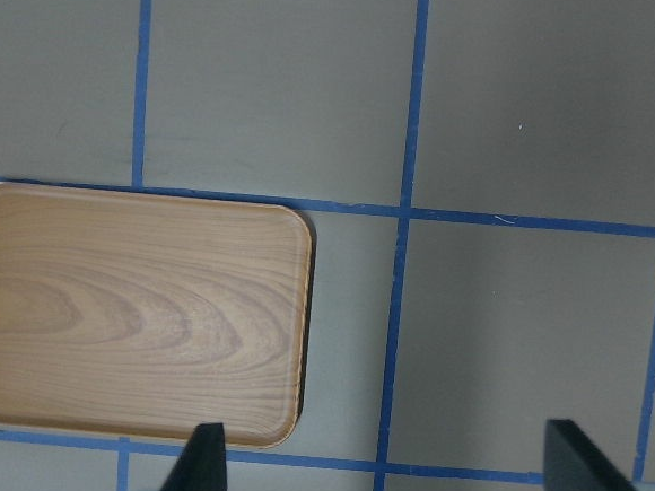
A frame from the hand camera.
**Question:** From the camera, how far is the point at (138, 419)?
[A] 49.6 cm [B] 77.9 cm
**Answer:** A

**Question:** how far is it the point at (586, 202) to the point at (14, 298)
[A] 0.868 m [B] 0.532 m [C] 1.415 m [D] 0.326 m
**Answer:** B

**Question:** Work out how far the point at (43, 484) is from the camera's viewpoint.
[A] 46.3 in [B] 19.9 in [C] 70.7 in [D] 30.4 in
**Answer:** B

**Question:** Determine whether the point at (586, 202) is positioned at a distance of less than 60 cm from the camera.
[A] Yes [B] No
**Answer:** A

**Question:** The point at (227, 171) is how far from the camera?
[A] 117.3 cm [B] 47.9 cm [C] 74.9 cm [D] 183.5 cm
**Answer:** B

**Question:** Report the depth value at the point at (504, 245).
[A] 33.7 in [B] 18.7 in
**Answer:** B

